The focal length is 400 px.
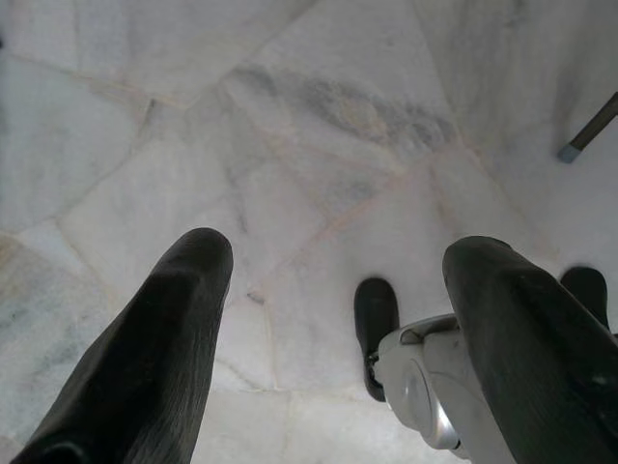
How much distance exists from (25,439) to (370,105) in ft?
2.659

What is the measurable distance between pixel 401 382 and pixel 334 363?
0.328 metres

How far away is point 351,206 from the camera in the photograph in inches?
24.96

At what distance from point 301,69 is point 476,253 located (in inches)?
24.40

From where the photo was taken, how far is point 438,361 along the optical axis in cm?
25.5

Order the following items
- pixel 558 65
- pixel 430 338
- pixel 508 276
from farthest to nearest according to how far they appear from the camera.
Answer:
pixel 558 65 → pixel 430 338 → pixel 508 276

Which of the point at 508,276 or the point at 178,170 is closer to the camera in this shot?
the point at 508,276

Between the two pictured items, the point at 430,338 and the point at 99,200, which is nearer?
the point at 430,338

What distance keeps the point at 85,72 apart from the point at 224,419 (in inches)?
24.83

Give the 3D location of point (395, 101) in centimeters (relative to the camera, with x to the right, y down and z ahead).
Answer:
(13.7, -20.7, 63.5)

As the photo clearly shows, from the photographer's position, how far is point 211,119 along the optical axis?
0.656 m

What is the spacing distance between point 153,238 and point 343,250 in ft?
1.041

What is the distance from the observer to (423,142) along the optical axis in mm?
630

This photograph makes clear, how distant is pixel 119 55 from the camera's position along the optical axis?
673 millimetres

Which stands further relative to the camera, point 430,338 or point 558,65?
point 558,65

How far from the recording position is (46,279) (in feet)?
2.210

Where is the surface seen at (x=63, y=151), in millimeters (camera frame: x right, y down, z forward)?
(-425, -137, 677)

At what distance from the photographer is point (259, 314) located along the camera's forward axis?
641 mm

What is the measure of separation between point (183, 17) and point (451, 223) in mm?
561

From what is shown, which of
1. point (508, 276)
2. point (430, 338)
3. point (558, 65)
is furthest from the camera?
point (558, 65)

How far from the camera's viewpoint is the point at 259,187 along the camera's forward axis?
647mm

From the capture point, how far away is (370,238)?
63.0 centimetres

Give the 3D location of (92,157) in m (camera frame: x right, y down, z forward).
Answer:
(-0.373, -0.126, 0.672)
